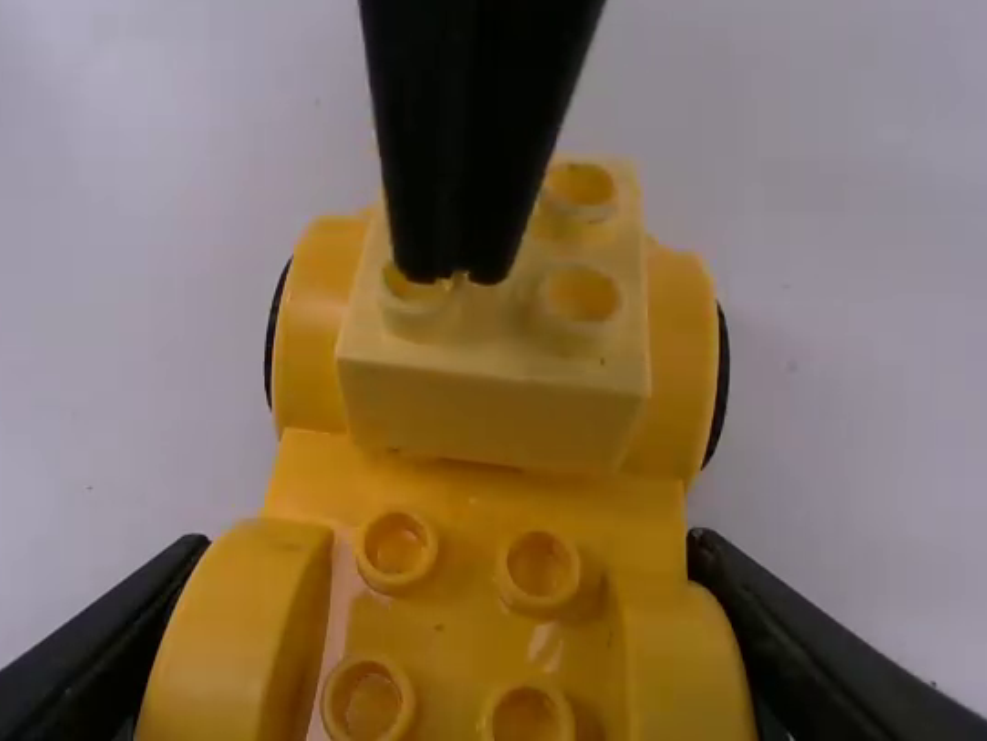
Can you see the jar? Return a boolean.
false
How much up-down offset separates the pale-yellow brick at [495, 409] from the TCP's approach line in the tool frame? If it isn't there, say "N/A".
up 0.030 m
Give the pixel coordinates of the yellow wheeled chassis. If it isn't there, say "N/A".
[467, 495]
